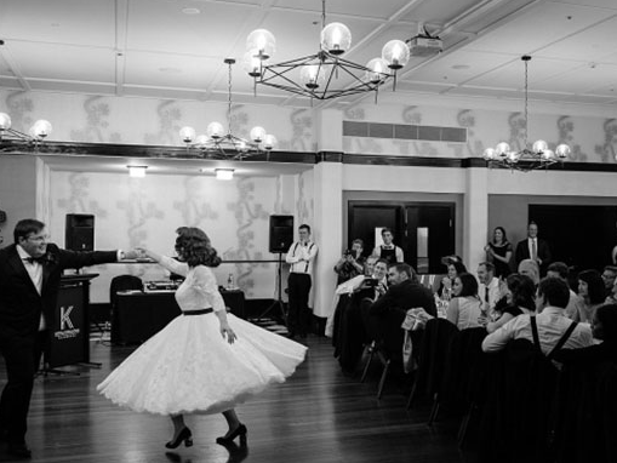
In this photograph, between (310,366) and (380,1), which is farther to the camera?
(310,366)

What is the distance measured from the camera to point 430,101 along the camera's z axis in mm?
11427

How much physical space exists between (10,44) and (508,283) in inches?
252

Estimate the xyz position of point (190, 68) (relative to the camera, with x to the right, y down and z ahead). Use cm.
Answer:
(-159, -222, 921)

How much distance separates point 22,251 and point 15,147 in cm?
571

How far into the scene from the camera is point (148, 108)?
11003 mm

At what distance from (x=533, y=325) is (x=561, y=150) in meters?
6.10

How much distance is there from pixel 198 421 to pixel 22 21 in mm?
4624

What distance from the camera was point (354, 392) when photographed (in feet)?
23.0

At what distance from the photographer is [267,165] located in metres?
11.4

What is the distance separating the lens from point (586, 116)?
39.9ft

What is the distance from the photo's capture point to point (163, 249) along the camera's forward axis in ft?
40.2

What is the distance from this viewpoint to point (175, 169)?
11.8 m

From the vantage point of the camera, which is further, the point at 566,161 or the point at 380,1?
the point at 566,161

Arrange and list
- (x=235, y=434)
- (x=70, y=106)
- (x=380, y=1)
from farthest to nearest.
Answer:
(x=70, y=106), (x=380, y=1), (x=235, y=434)

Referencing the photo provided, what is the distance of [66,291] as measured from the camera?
26.7 feet

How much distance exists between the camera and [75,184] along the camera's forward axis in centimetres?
1208

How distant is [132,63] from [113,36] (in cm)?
117

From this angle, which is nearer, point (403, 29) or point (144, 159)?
point (403, 29)

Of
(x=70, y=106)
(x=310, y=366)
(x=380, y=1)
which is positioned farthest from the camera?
(x=70, y=106)

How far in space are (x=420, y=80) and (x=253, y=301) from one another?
5253mm

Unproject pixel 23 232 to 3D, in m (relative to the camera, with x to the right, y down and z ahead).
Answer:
(-2.17, 0.01, 5.25)

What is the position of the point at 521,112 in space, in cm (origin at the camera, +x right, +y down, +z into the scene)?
(389, -217, 1192)
